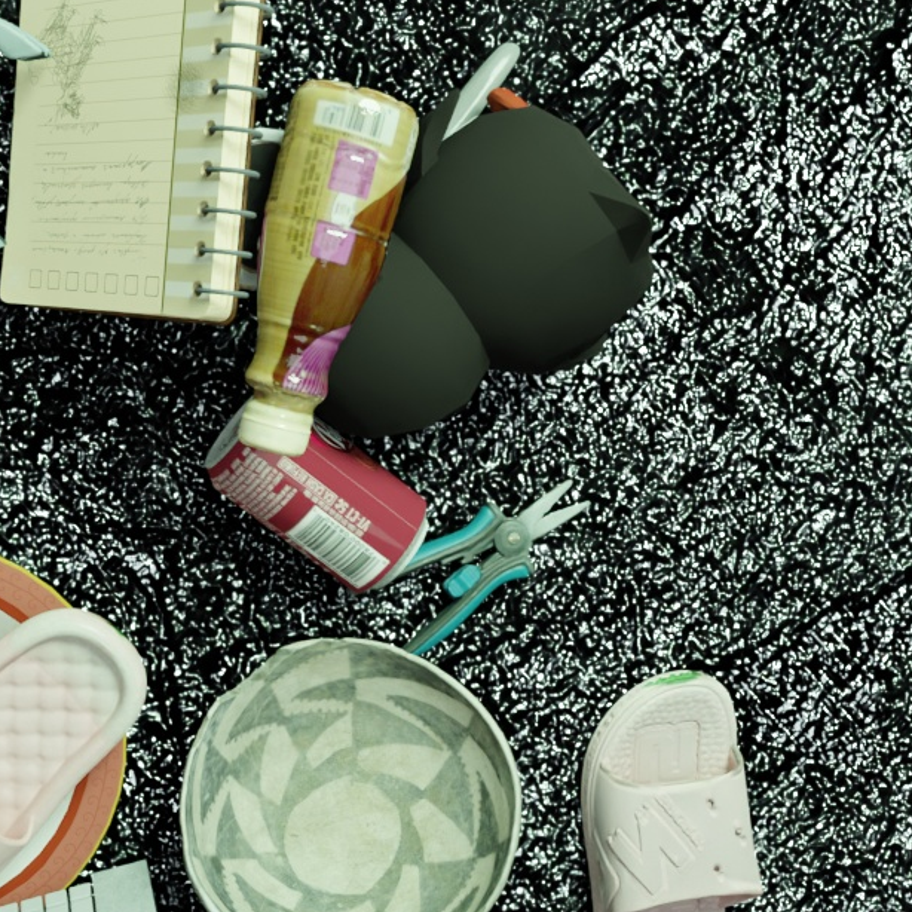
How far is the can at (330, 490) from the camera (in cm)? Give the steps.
Edges: (225, 425), (410, 560)
True size: about 12.2 cm
Size in pixels = sqrt((410 - 225)^2 + (560 - 425)^2) = 229 px
Focal length: about 1360 px
Depth = focal length * true size / size in pixels = 1360 * 12.2 / 229 = 72.5 cm
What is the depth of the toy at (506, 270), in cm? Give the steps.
Edges: (529, 106), (410, 433)
True size: about 17.6 cm
Size in pixels = sqrt((529 - 410)^2 + (433 - 106)^2) = 348 px
Depth = focal length * true size / size in pixels = 1360 * 17.6 / 348 = 68.8 cm
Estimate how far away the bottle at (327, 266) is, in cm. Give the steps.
Edges: (365, 89), (270, 453)
True size: about 17.2 cm
Size in pixels = sqrt((365 - 270)^2 + (453 - 89)^2) = 376 px
Depth = focal length * true size / size in pixels = 1360 * 17.2 / 376 = 62.2 cm
